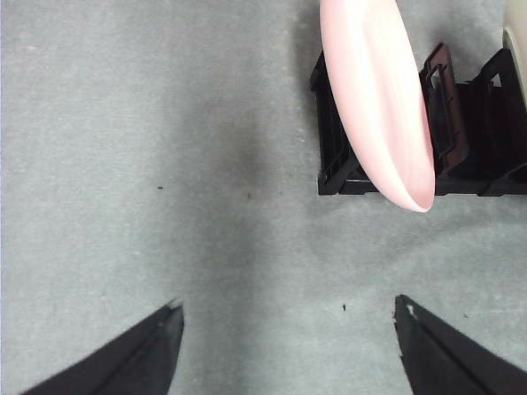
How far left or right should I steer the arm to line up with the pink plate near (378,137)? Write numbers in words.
right two inches
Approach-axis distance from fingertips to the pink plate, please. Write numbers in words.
five inches
